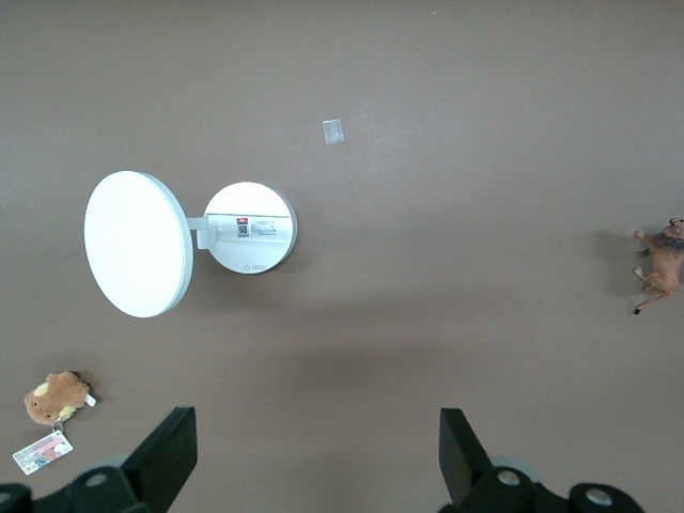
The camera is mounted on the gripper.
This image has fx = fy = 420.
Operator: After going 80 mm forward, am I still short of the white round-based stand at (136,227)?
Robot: Yes.
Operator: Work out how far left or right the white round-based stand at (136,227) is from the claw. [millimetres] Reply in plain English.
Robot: Measured left/right from the fingertips, the white round-based stand at (136,227) sits 154 mm left.
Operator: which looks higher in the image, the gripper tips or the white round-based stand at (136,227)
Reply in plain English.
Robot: In the image, the white round-based stand at (136,227) appears higher than the gripper tips.
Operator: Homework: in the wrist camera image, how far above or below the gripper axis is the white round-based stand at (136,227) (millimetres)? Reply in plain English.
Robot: In the gripper's frame, the white round-based stand at (136,227)'s up/down displacement from the approach line is 75 mm up.
